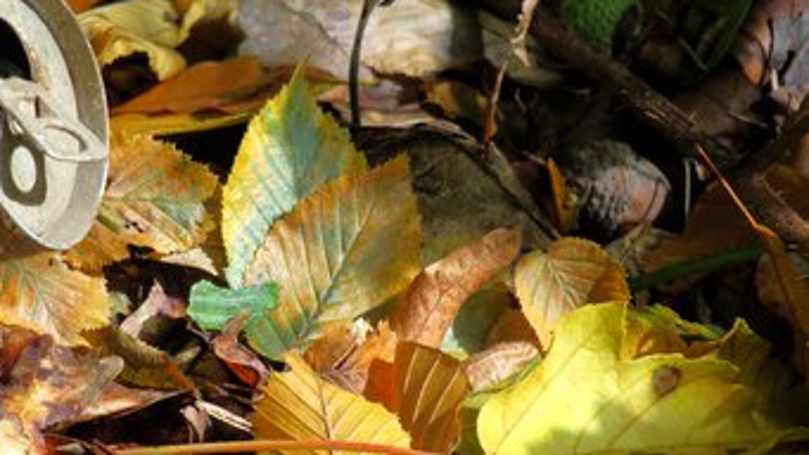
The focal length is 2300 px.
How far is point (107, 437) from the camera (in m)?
0.44
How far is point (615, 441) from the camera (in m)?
0.41
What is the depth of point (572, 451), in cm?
40.9
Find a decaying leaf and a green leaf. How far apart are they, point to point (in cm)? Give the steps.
Decaying leaf: pixel (335, 17), depth ≈ 54.6 cm
Green leaf: pixel (281, 169), depth ≈ 47.3 cm
Difference in the image plane ≈ 4.2 cm
Depth difference = 54.6 − 47.3 = 7.3 cm
Straight-line distance = √(difference in the image plane² + depth difference²) = √(4.2² + 7.3²) = 8.4 cm
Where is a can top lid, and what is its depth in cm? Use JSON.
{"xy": [27, 105], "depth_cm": 41.8}
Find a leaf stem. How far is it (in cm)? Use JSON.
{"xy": [295, 446], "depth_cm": 41.6}
